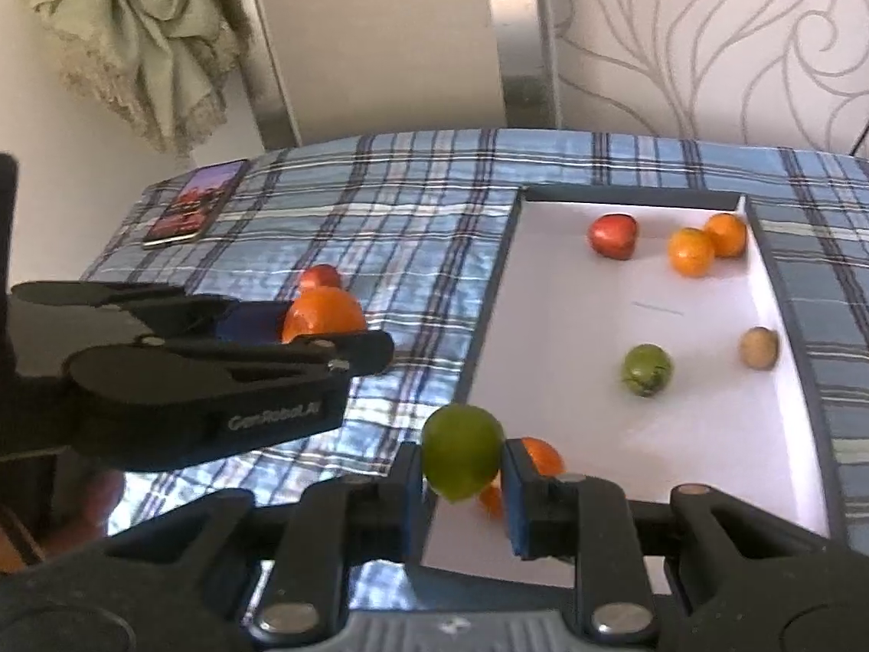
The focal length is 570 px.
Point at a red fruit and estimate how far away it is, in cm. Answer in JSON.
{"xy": [611, 237], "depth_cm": 37.8}
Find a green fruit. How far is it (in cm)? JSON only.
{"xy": [462, 437], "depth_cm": 14.3}
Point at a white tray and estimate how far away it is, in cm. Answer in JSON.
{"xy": [730, 427], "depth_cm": 27.2}
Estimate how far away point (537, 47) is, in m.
0.556
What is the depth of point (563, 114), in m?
0.661
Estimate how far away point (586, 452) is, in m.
0.276
